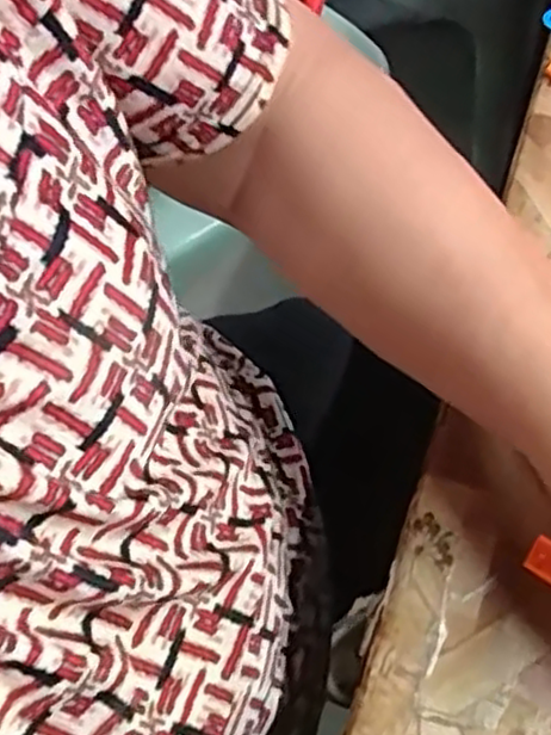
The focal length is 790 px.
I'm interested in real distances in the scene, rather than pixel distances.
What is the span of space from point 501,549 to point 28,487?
181mm

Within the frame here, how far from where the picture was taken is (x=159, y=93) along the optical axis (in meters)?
0.26

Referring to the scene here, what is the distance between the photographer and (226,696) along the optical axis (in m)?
0.30

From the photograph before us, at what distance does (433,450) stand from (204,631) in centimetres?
11.0

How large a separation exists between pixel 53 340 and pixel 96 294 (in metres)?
0.02

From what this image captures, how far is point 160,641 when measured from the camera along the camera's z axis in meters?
0.28

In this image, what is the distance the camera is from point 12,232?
20.0cm

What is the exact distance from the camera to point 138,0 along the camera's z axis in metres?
0.24

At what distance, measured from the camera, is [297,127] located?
0.29 metres

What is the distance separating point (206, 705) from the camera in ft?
0.96

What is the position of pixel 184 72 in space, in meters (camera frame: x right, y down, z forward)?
(-0.028, -0.096, 0.256)

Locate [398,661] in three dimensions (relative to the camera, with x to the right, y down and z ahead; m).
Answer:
(0.047, 0.107, 0.291)

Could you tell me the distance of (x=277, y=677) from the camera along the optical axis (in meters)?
0.35

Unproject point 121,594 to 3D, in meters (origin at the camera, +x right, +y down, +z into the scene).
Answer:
(-0.044, 0.066, 0.245)

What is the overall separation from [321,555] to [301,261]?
0.18m

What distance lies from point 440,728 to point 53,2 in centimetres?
26.1

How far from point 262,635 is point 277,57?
0.734ft

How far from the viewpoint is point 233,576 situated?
29.8 cm
